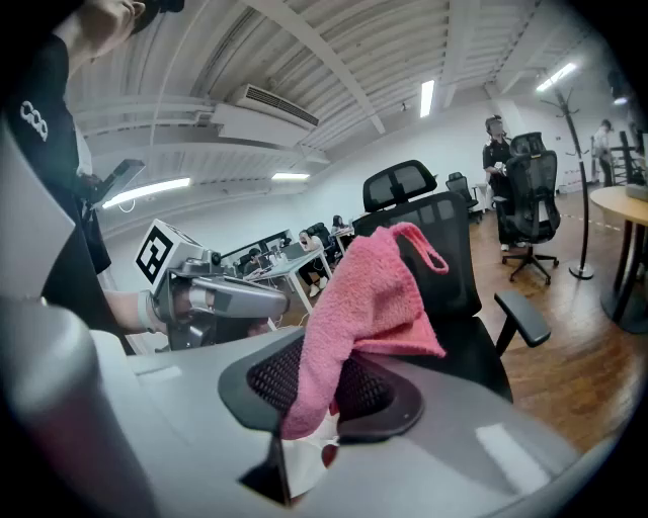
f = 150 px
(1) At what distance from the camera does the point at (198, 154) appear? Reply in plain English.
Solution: Measured from the camera, the point at (198, 154) is 174.3 cm away.
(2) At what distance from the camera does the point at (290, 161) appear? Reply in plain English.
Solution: Measured from the camera, the point at (290, 161) is 319.8 cm away.
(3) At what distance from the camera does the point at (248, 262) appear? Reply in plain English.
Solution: Measured from the camera, the point at (248, 262) is 274.0 cm away.
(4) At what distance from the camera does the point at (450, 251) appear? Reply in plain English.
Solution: Measured from the camera, the point at (450, 251) is 50.4 cm away.
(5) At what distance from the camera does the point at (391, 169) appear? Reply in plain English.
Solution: Measured from the camera, the point at (391, 169) is 60.6 cm away.
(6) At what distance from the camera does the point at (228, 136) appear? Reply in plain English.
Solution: Measured from the camera, the point at (228, 136) is 145.1 cm away.
